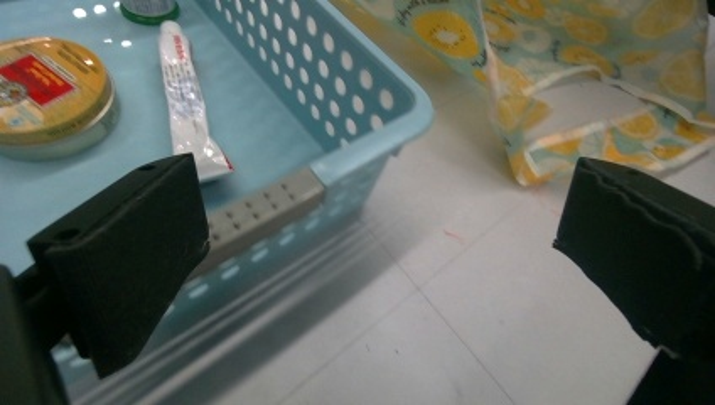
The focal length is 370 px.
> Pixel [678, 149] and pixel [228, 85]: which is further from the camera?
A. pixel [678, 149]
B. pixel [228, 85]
A
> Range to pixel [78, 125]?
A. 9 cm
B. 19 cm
B
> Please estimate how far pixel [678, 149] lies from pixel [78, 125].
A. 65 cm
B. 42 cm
B
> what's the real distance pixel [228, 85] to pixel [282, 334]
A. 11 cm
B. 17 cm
B
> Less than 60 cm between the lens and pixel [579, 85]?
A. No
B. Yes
B
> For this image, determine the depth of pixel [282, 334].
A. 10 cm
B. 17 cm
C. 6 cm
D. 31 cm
B
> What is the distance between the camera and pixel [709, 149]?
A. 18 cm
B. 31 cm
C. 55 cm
B
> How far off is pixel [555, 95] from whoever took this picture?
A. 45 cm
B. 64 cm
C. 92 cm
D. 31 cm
D
